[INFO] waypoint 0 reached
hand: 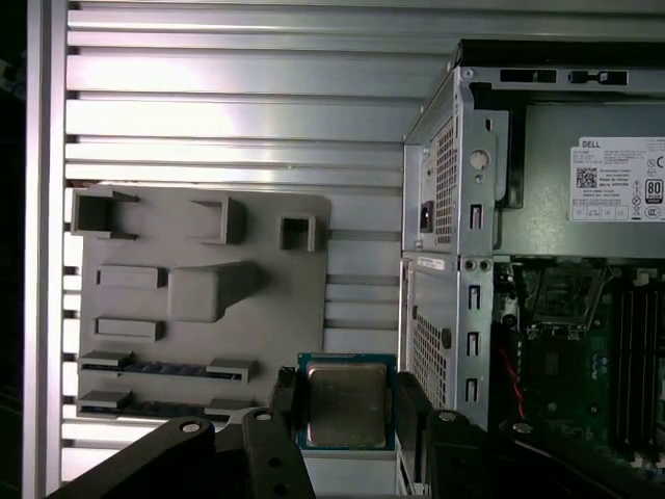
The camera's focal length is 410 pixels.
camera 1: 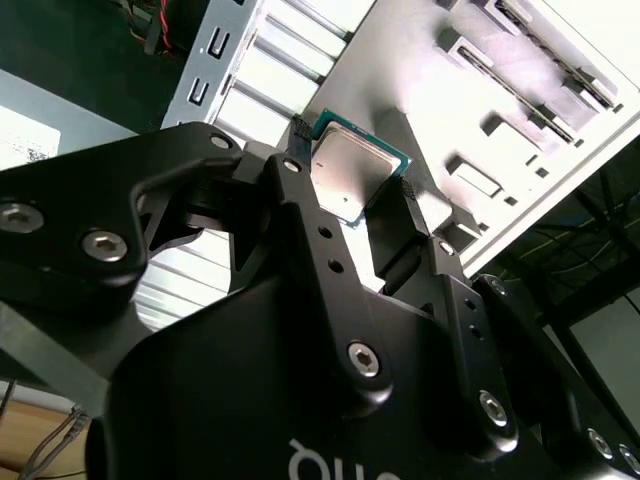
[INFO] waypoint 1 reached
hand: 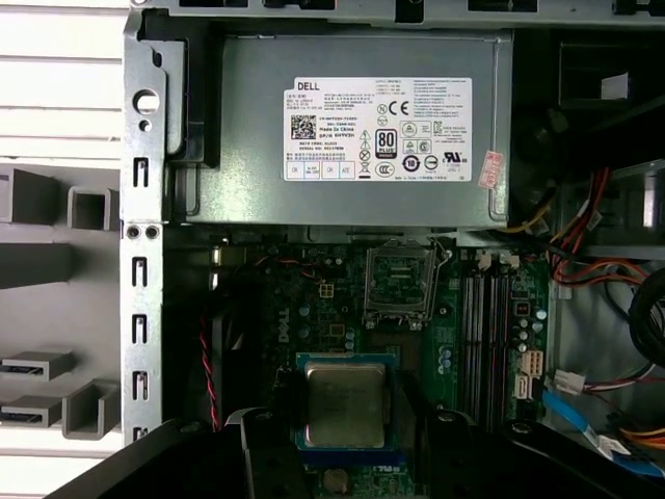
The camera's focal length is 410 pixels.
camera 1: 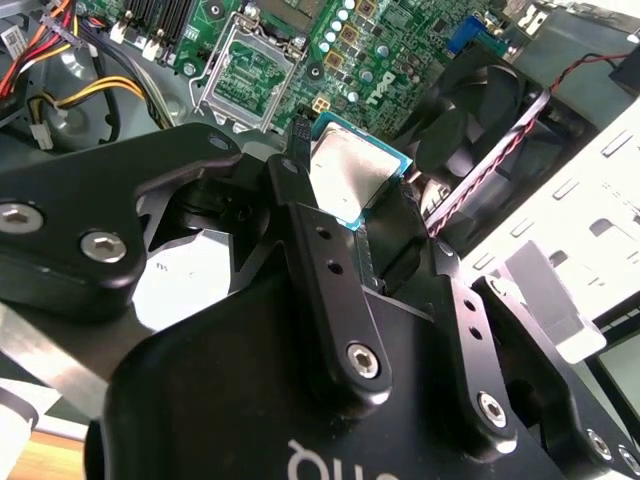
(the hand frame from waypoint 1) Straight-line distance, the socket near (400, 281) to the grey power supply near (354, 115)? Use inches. Looks like 6.7 in.
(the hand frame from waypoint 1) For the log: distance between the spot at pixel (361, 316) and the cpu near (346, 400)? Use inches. Roughly 6.1 in in a straight line.
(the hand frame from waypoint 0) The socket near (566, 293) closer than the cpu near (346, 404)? Nope
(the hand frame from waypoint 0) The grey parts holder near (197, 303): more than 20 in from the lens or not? Nope
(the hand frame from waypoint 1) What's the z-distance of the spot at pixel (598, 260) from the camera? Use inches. 11.5 in or so.
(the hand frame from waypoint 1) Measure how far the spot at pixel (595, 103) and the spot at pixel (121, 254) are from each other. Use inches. 8.0 in
